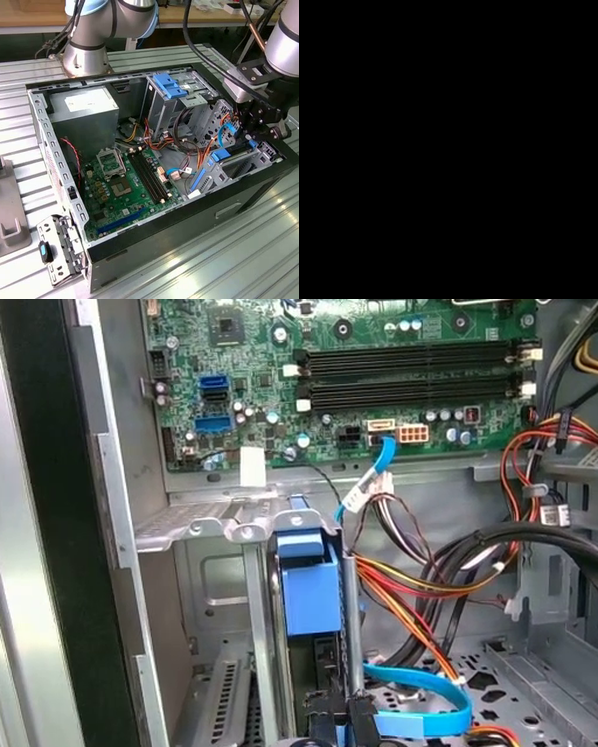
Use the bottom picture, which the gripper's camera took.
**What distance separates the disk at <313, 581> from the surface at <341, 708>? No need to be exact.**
5 cm

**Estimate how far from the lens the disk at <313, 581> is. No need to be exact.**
17 cm

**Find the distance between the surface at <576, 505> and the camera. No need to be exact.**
27 cm

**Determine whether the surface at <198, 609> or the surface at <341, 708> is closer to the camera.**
the surface at <341, 708>

